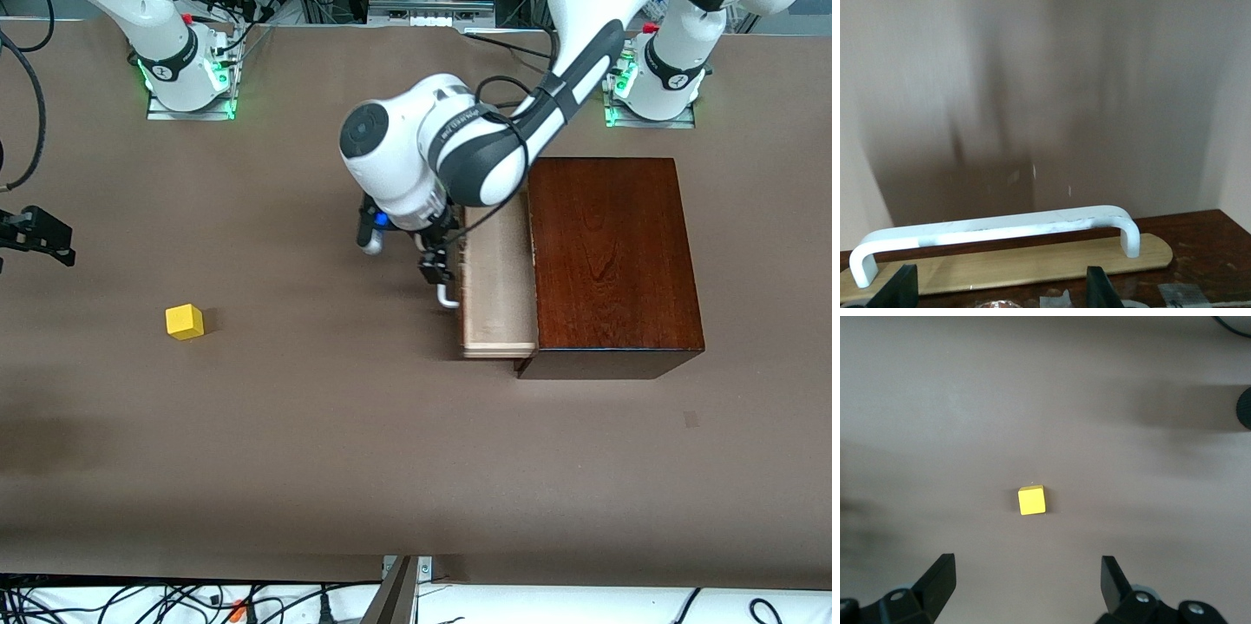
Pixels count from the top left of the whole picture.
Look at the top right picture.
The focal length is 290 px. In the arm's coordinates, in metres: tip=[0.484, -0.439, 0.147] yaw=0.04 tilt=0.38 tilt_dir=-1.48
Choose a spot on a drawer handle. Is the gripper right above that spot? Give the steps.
Drawer handle: at (995, 232)
Where the gripper would land: (1006, 158)
Gap right in the image ≈ -0.004 m
Gap up in the image ≈ 0.019 m, after correcting for the viewing angle (in raw pixels, the point is below the landing spot)
Image right, in the arm's axes = (cos(yaw), sin(yaw)) = (cos(0.04), sin(0.04)) = (0.999, 0.040)
Image up, in the arm's axes = (-sin(yaw), cos(yaw)) = (-0.040, 0.999)
Move = gap right × image right + gap up × image up = -0.004 × (0.999, 0.040) + 0.019 × (-0.040, 0.999) = (-0.005, 0.019) m
New position = tip + move = (0.484, -0.439) + (-0.005, 0.019) = (0.479, -0.420) m
Length of the move = √((-0.005)² + 0.019²) = 0.01965 m
Lined up (within 0.02 m)? 0.01965 < 0.02, so yes
